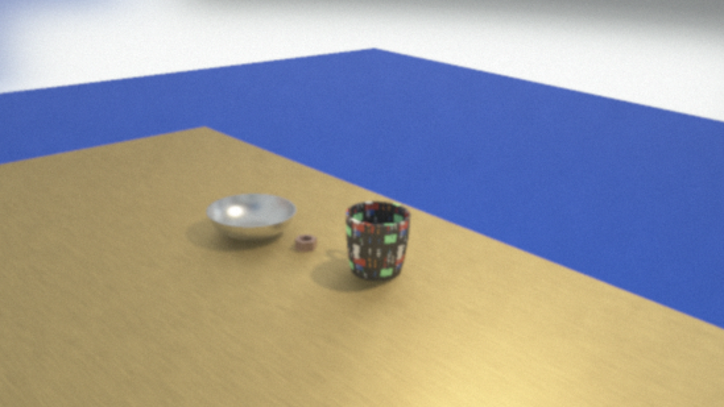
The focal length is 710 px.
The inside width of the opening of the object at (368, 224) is 9.2 cm.
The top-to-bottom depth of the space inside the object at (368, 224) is 9.4 cm.
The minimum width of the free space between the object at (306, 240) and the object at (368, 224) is 5.5 cm.
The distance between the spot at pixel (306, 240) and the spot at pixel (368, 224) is 18.6 cm.
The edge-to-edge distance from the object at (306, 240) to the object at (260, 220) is 2.6 cm.
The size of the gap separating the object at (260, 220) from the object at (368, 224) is 9.8 cm.
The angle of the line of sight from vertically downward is 69 degrees.
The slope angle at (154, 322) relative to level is 0 degrees.
